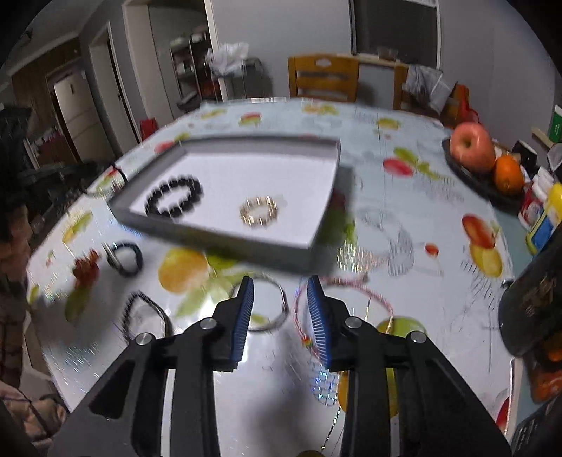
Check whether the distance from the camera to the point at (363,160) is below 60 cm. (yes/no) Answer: yes
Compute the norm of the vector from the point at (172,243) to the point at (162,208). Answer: I get 7.4 cm.
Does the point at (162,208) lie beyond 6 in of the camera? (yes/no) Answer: yes
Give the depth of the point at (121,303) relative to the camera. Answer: I'd say 17.1 cm.
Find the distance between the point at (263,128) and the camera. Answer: Around 42.7 cm.
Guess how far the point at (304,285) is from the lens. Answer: I'd say 17.5 cm.
